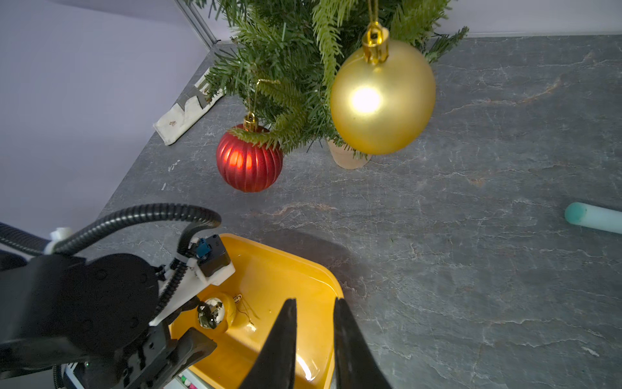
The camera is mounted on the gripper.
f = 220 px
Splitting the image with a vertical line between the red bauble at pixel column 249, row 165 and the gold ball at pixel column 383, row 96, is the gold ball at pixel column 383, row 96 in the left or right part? right
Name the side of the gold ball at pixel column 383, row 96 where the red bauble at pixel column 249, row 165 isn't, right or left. right
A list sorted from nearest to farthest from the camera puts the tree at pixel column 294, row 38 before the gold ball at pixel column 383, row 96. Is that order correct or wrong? wrong
